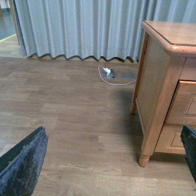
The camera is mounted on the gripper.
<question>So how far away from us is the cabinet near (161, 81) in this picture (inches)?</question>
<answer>18.6 in</answer>
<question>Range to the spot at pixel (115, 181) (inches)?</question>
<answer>25.3 in</answer>
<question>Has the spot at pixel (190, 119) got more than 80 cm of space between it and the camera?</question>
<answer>No</answer>
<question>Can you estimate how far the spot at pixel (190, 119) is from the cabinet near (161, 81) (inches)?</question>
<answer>6.6 in</answer>
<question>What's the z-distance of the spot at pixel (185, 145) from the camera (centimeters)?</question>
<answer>9.5 cm</answer>
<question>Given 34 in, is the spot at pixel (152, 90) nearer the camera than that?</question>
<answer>Yes</answer>
